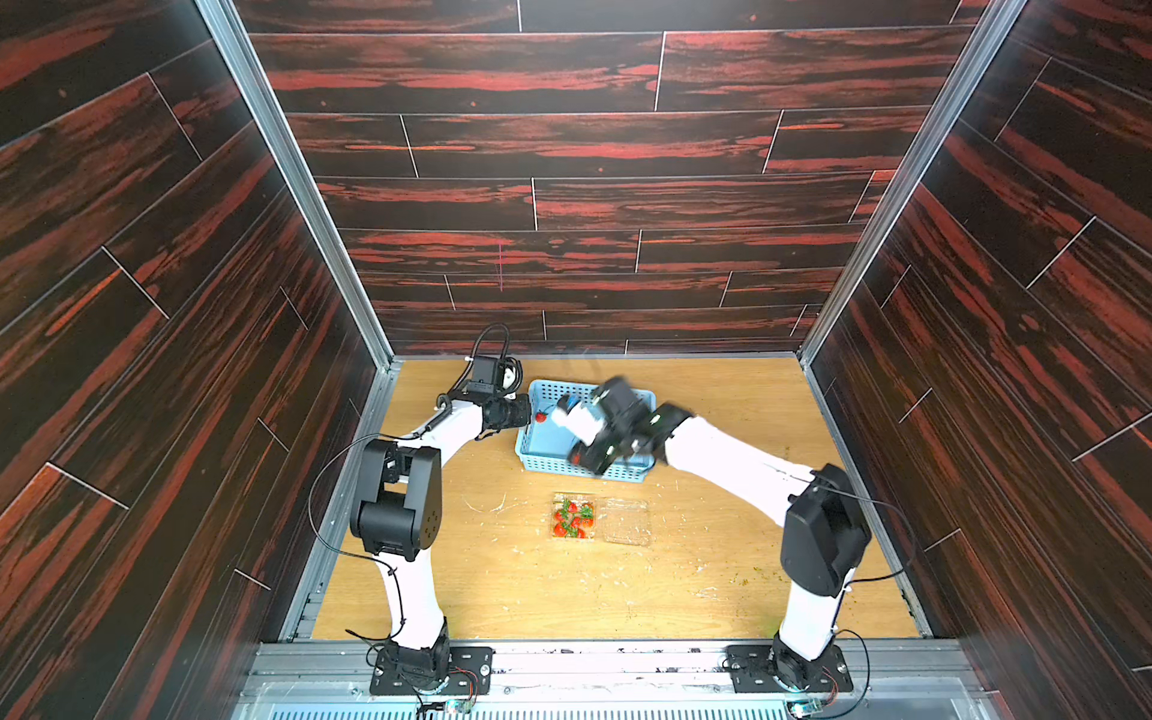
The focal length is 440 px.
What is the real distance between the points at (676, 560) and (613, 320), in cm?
60.6
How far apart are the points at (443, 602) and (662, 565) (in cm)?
42.8
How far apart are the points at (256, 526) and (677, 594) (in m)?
0.772
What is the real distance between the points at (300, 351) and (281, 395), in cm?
10.3
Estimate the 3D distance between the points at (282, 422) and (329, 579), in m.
0.318
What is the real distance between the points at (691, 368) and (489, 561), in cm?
71.5
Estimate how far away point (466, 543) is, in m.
0.899
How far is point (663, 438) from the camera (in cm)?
60.2
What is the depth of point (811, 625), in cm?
58.4
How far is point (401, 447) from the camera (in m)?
0.560
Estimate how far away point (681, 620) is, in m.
0.810
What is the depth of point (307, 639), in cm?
80.4
